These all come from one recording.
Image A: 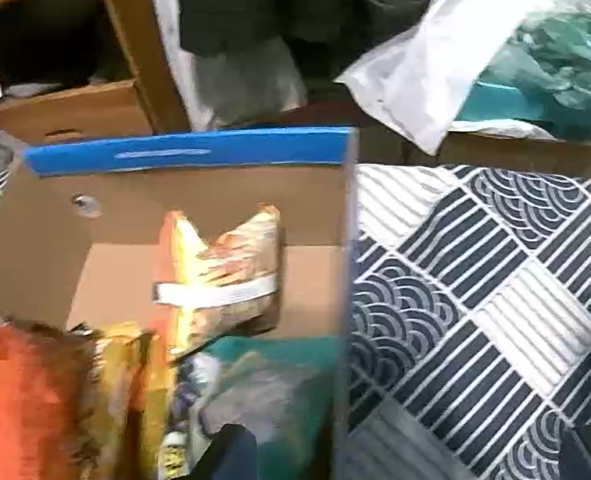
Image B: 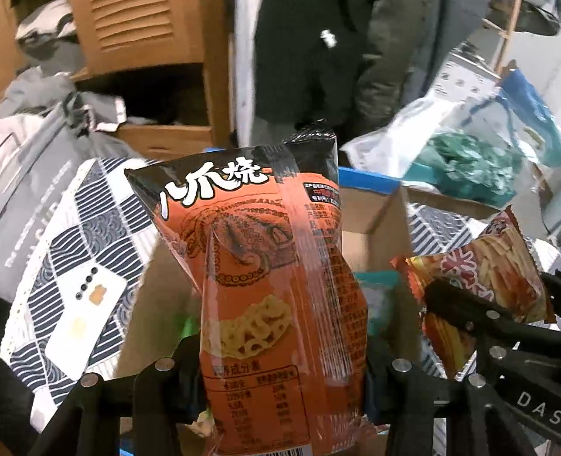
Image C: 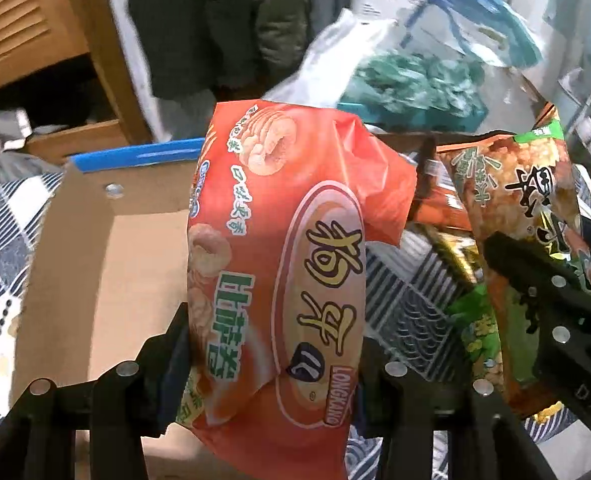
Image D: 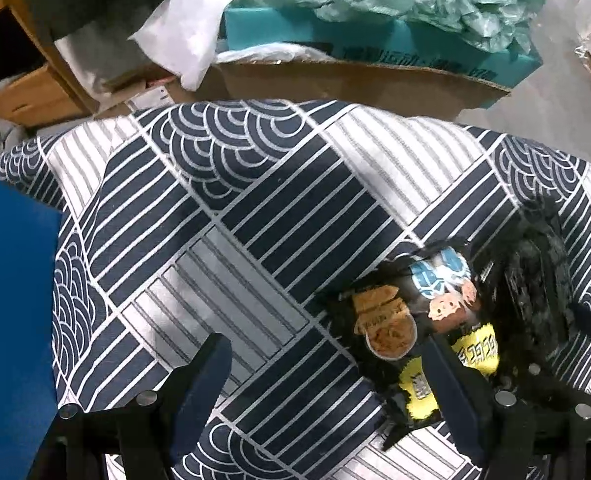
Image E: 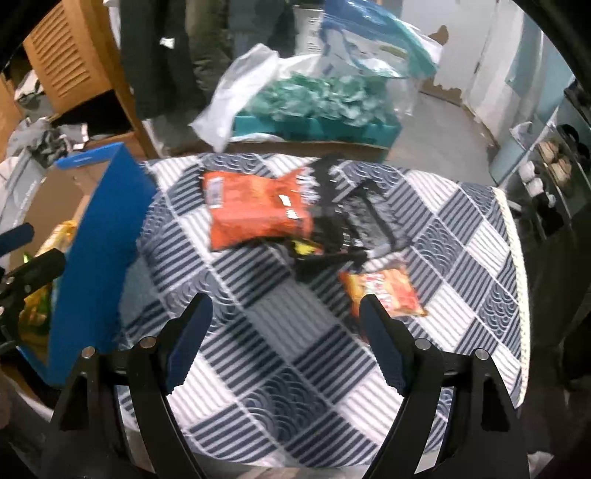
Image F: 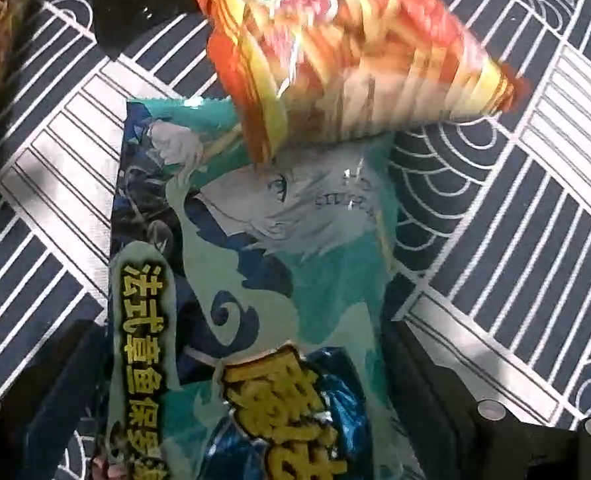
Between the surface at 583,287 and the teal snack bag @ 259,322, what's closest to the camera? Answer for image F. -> The teal snack bag @ 259,322
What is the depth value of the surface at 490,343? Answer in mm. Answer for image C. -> 234 mm
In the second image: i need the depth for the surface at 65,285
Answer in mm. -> 289 mm
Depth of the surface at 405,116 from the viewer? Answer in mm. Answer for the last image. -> 112 mm
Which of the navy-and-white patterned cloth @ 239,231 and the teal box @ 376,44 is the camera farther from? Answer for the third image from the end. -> The teal box
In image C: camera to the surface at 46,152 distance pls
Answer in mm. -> 647 mm
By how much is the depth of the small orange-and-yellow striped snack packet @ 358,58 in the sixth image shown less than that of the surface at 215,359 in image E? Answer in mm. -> 121 mm
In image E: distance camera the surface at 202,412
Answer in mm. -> 184 mm
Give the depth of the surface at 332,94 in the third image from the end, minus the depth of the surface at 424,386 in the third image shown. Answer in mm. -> 235 mm
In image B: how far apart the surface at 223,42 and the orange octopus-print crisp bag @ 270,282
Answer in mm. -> 693 mm
